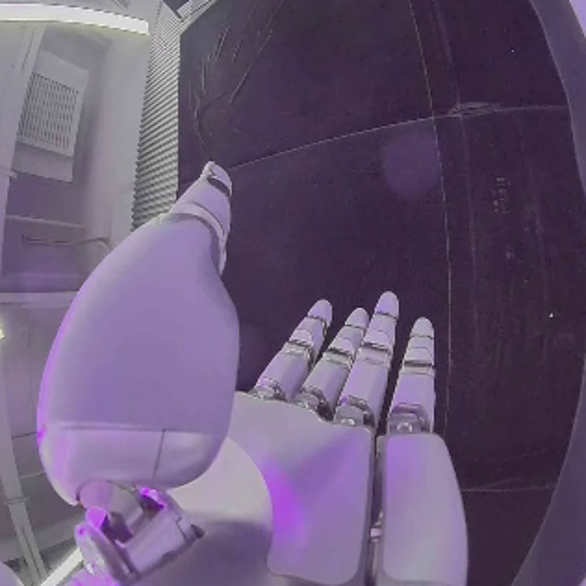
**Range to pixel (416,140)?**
57.7 cm

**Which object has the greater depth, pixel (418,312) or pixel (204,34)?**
pixel (204,34)

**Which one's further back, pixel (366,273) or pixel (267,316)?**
pixel (267,316)

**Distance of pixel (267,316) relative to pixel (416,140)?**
61.1 cm

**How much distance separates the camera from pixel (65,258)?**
144.7 cm

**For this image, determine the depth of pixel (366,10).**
57.4 cm

